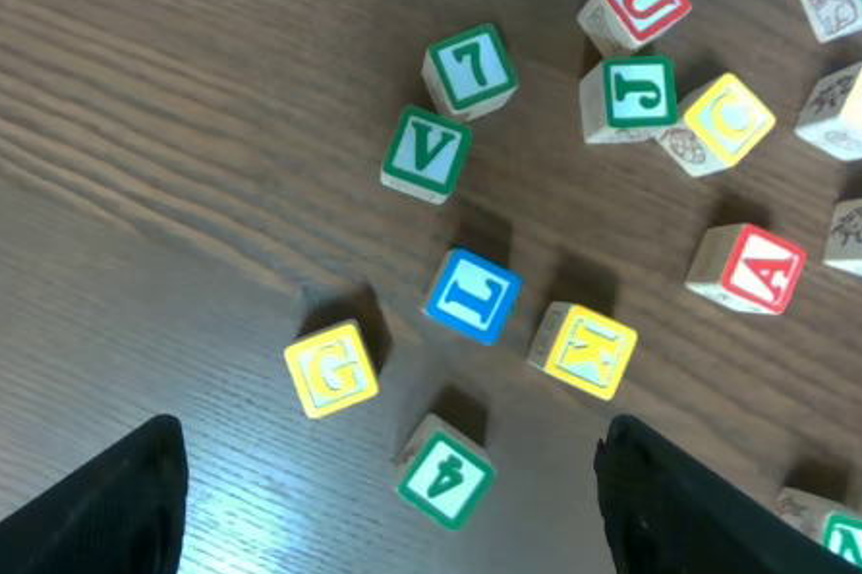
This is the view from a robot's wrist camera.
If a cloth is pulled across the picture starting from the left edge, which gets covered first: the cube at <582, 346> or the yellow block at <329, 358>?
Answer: the yellow block
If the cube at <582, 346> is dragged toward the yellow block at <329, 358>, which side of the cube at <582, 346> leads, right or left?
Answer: left
